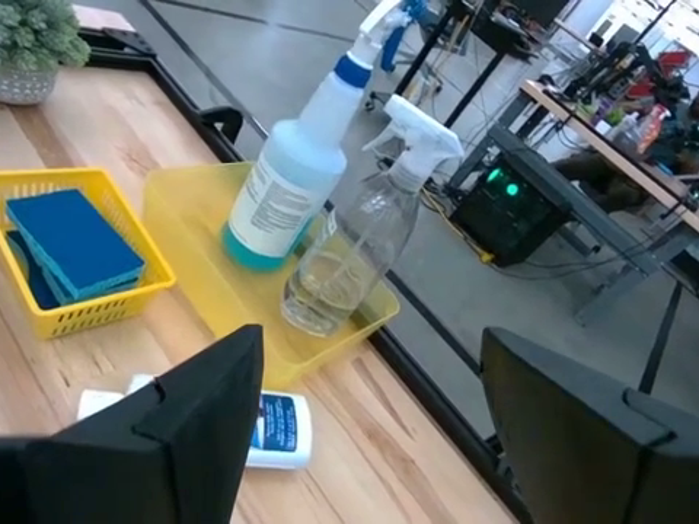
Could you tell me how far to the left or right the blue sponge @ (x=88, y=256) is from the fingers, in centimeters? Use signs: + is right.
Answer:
-21
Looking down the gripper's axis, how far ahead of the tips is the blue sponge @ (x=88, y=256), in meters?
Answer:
0.27
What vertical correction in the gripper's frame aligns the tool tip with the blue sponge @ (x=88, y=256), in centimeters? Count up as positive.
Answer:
-8
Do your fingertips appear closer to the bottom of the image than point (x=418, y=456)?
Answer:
no
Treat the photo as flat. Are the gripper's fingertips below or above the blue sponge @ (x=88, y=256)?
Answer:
below
